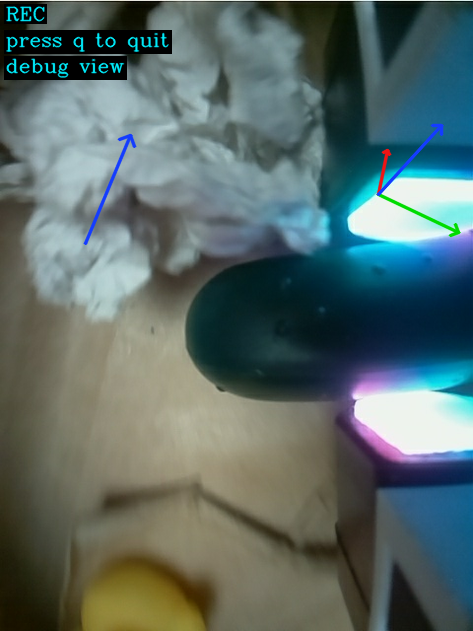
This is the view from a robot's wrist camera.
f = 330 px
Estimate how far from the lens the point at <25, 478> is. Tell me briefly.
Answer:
Roughly 0.078 m from the viewpoint.
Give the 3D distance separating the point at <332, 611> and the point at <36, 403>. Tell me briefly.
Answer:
approx 0.093 m
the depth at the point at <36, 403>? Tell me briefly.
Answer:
About 0.079 m from the camera.
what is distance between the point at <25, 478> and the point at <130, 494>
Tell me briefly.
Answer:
Close to 0.027 m.
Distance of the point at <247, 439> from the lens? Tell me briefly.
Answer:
0.079 m from the camera.
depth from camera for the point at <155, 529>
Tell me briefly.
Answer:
Its depth is about 0.079 m.
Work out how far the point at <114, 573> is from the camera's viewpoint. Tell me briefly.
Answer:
It's 0.075 m away.
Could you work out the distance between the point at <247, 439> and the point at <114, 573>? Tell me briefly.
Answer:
Approximately 0.047 m.
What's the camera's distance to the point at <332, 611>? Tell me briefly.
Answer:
The point at <332, 611> sits about 0.078 m away.
